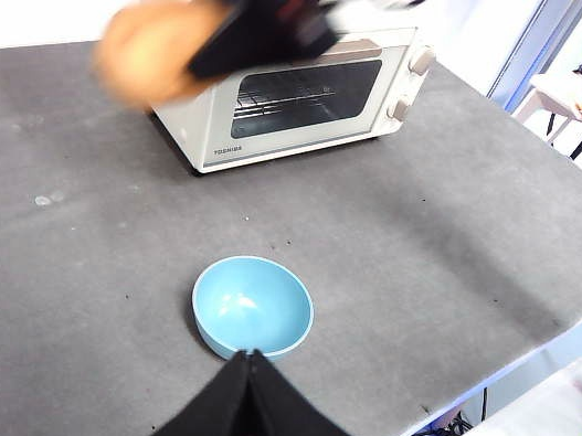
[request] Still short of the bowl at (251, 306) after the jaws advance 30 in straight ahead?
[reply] no
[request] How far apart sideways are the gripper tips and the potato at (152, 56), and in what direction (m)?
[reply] Around 0.049 m to the left.
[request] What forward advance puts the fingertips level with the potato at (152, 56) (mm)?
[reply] The potato at (152, 56): 171 mm.
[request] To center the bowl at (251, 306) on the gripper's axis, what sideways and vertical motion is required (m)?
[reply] It's 0.003 m to the right and 0.160 m down.
